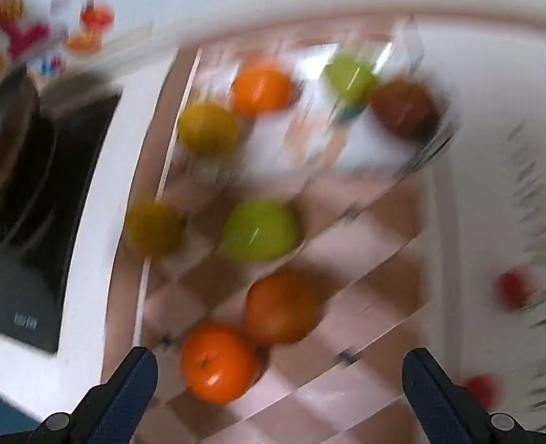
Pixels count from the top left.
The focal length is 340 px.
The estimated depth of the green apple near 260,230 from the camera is 25.4 centimetres.
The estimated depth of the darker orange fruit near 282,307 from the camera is 22.3 centimetres.
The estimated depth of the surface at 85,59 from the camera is 48.3 centimetres.
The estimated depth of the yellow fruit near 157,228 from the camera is 29.1 centimetres.
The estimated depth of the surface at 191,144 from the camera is 30.4 centimetres.
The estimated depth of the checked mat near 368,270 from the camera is 26.3 centimetres.
